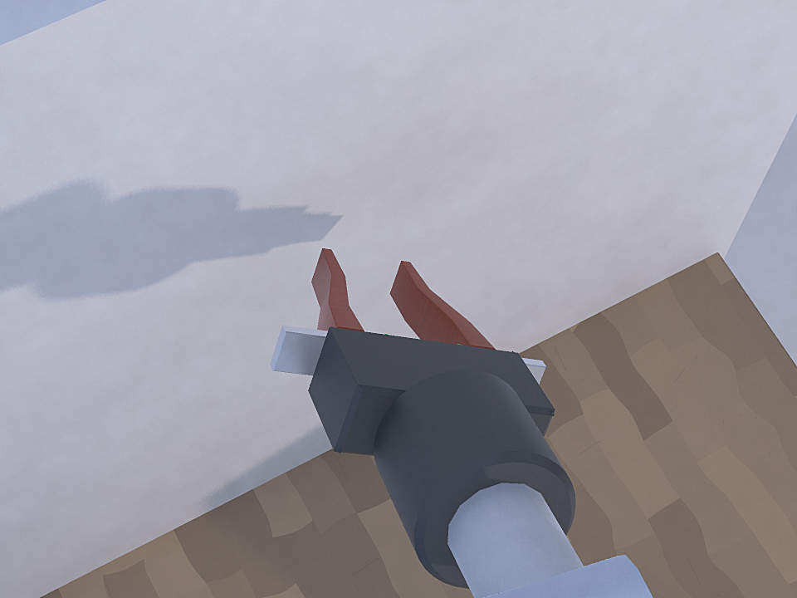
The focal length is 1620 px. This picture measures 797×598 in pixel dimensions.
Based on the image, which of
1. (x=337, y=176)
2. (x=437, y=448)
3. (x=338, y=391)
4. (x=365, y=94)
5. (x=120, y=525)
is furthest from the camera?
(x=120, y=525)

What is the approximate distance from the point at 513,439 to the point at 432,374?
0.232ft

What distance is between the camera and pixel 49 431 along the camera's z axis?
2.733 feet

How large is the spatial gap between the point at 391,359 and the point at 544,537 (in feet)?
0.401

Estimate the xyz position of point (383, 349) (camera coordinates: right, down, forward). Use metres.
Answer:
(-0.006, 0.021, 0.664)

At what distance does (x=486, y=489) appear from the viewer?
589mm

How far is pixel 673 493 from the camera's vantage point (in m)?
1.098

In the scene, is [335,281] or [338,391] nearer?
[338,391]

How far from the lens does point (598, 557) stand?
1.078m

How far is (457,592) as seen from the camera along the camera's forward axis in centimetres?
106.6

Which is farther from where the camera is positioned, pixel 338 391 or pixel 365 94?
pixel 365 94

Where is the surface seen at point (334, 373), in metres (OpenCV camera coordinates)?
(-0.026, 0.030, 0.653)

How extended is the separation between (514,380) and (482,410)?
0.223 ft

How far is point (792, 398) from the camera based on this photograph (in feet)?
3.702

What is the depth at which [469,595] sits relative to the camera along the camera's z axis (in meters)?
1.065

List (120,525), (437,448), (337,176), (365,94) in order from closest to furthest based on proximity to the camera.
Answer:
(437,448) → (365,94) → (337,176) → (120,525)

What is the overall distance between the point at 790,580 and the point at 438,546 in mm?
546

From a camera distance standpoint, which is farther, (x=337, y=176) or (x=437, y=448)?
(x=337, y=176)

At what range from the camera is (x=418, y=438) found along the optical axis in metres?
0.609

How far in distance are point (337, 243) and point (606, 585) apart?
0.325 m

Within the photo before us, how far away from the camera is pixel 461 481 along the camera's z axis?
1.919ft

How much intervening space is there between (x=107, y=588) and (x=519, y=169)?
0.417 metres

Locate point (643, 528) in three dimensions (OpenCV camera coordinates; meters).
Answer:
(0.165, 0.155, 1.087)
